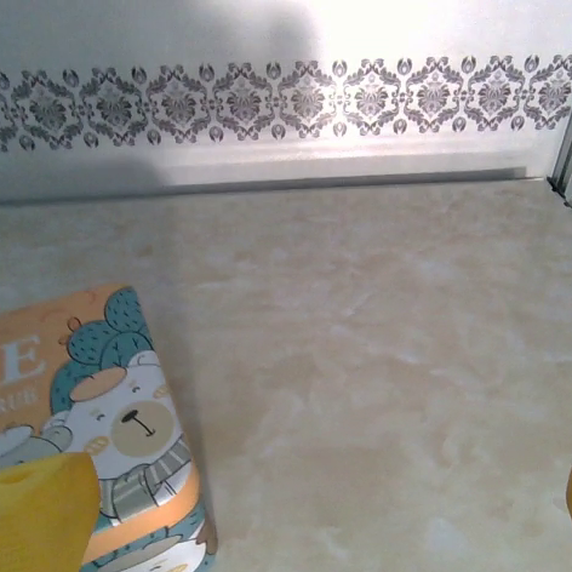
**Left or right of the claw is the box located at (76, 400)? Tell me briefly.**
Going by the photo, left.

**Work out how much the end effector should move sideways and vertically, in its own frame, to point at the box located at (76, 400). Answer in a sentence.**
The gripper should go 100mm to the left and 46mm down.

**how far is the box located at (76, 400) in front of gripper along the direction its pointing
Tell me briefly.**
Something like 82mm.

